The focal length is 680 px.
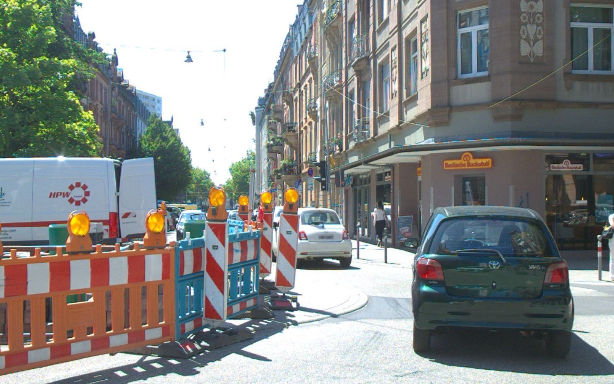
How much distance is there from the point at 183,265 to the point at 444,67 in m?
15.4

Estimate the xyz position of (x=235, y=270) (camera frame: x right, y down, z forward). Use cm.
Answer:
(-81, 84, 768)

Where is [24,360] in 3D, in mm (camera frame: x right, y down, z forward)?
(-2410, 1368, 5830)

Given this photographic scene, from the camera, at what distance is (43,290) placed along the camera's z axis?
5991 millimetres

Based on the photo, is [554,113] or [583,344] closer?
[583,344]

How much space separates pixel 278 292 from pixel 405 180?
15.0 m

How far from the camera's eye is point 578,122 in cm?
1959

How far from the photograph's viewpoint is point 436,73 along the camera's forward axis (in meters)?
21.6

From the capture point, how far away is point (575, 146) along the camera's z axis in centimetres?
1844

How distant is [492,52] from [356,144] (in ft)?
51.6

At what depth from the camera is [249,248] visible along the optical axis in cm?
840

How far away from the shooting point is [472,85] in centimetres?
2034

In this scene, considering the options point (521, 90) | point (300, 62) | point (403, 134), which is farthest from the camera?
point (300, 62)

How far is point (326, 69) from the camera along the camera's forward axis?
4666cm

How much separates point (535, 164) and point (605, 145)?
1.88m

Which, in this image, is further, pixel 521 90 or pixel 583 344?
pixel 521 90

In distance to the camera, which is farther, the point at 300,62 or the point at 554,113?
the point at 300,62

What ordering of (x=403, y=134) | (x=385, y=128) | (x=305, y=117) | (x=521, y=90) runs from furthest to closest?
(x=305, y=117), (x=385, y=128), (x=403, y=134), (x=521, y=90)

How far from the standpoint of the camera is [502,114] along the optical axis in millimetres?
19671

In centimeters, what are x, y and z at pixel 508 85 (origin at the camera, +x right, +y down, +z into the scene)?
(580, -291, 1946)

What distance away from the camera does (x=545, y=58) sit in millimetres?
19459

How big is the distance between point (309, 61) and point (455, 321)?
53.3 metres

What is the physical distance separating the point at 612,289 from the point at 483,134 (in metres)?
8.20
